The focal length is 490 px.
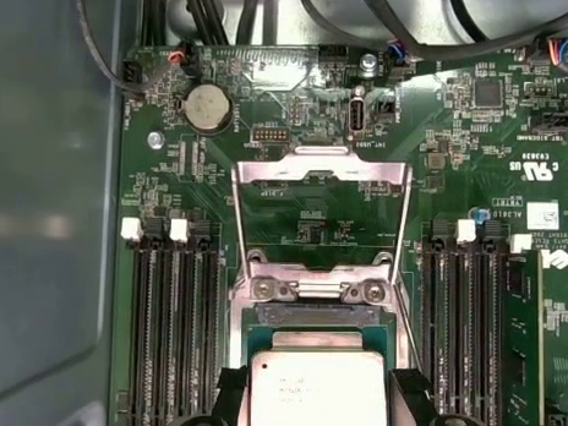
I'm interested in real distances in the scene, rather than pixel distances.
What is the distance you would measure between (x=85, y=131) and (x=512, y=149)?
178mm

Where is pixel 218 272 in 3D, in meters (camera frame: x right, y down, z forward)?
(-0.028, 0.026, 0.211)

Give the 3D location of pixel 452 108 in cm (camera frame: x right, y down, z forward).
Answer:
(7.4, -4.6, 20.9)

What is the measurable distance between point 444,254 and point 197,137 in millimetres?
118

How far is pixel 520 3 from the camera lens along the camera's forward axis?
221 millimetres

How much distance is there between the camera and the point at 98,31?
0.198m

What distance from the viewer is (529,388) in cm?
17.5

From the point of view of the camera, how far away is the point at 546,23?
0.197 m

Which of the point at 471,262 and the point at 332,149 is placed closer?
the point at 332,149

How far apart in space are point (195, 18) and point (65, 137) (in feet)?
0.306

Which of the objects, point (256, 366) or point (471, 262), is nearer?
point (256, 366)

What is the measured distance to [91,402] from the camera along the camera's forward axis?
0.666 feet

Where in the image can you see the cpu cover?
(321,170)

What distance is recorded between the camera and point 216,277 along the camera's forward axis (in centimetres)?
21.0

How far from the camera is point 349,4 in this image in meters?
0.228

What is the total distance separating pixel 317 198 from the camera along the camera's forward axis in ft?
0.692

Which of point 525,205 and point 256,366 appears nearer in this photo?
point 256,366
